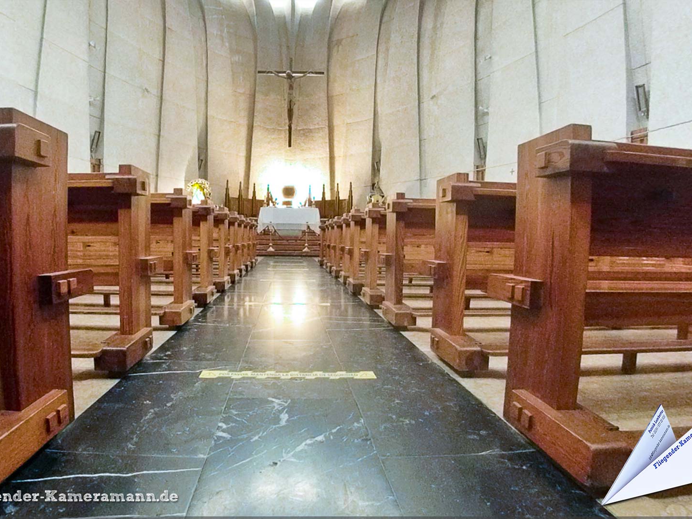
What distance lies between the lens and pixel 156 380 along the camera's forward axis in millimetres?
1671

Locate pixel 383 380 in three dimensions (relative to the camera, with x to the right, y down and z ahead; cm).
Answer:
(16, 55, 181)

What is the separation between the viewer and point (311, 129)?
14.5 meters

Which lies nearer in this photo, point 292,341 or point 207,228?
point 292,341

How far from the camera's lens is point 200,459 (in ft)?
3.60

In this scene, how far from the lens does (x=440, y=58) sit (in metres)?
10.5

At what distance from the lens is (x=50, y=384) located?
115cm

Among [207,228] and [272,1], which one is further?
[272,1]

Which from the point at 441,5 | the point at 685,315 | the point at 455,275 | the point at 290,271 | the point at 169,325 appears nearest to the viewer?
the point at 685,315

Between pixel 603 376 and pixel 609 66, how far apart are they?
524cm

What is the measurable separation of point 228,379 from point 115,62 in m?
9.26

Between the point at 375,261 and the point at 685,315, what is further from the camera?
the point at 375,261

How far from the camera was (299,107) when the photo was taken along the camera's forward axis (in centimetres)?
1455

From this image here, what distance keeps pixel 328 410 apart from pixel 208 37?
13985 millimetres

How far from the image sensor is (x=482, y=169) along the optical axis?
29.0 ft

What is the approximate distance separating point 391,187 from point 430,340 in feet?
32.9

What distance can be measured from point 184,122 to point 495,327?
10671 millimetres

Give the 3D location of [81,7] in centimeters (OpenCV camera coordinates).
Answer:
(-501, -477, 691)

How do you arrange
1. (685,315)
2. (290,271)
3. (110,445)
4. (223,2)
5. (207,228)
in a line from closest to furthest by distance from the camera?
(110,445) < (685,315) < (207,228) < (290,271) < (223,2)

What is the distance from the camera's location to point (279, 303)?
360 centimetres

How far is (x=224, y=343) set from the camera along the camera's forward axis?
2.28 m

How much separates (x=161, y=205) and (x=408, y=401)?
243 cm

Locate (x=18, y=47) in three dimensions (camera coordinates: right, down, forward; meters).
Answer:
(-4.90, -3.18, 5.36)
